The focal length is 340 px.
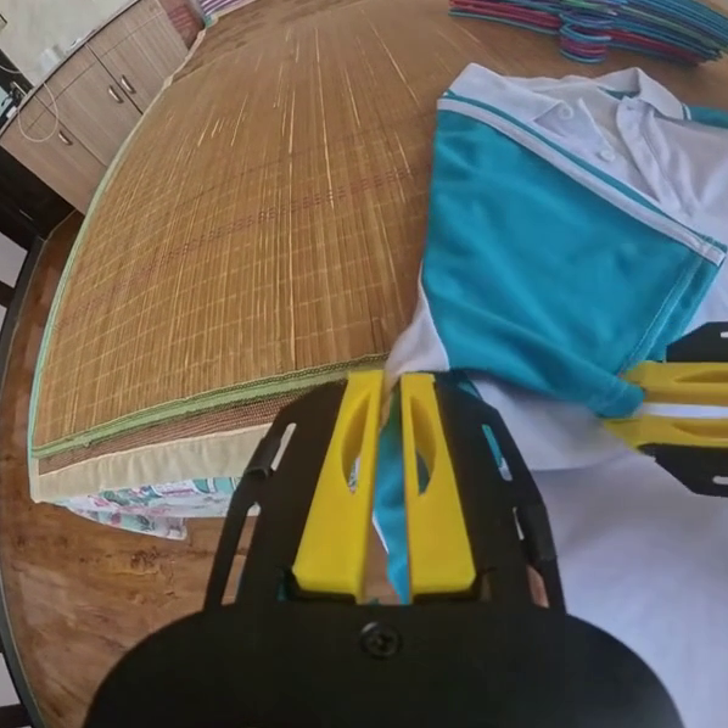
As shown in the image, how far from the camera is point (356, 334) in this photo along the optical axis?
0.25 m

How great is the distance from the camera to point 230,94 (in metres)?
0.53

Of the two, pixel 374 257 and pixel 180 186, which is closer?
pixel 374 257

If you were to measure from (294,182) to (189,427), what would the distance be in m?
0.27

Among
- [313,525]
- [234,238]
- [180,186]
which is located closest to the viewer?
[313,525]

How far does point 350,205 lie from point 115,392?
0.30 meters

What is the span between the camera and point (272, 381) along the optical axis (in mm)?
256

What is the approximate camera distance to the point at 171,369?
0.949 ft

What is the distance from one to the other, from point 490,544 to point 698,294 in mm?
234

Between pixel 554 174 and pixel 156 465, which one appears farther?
pixel 156 465

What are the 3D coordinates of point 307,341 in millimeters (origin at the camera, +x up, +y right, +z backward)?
(17, -43, -261)

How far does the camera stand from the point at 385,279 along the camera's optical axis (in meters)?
0.26

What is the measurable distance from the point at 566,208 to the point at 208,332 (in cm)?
31.0

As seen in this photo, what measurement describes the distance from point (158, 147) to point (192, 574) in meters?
1.06

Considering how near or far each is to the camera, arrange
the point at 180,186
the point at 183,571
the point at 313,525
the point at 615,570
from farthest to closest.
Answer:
1. the point at 183,571
2. the point at 180,186
3. the point at 615,570
4. the point at 313,525

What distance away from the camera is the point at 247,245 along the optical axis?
1.049 ft

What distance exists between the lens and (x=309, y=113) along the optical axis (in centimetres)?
39.6

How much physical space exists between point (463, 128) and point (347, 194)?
0.411 ft

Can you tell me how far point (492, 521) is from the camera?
0.07 metres

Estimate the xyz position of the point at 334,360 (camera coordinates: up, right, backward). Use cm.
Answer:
(0.2, -2.2, -24.9)

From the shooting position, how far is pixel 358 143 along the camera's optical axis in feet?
1.11

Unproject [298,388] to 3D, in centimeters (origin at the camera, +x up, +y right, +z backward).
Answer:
(-1.8, -4.8, -24.8)

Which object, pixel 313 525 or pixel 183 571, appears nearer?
pixel 313 525
